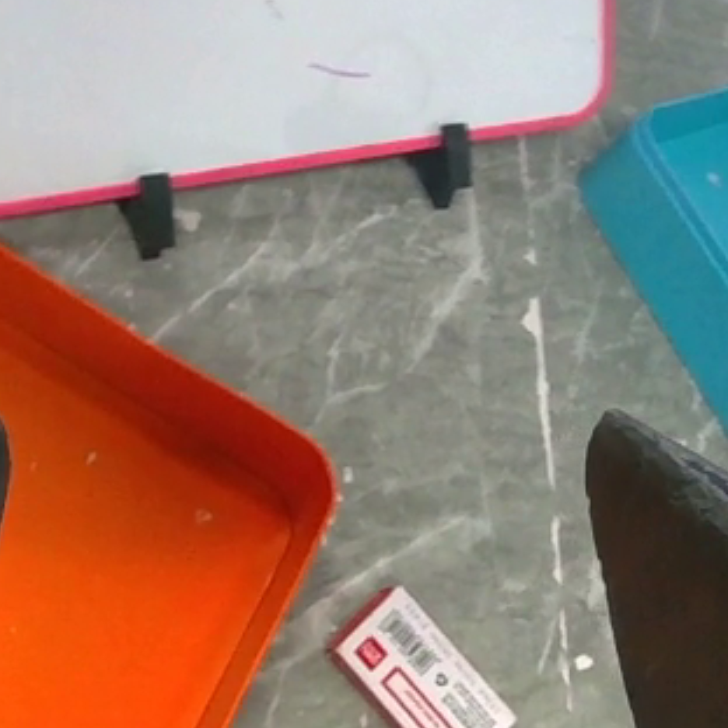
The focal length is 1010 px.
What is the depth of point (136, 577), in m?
0.377
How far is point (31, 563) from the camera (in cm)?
36.6
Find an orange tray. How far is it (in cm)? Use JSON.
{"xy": [173, 491], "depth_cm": 39.8}
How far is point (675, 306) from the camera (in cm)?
52.3
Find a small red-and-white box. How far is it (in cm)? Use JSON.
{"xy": [400, 661], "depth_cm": 38.5}
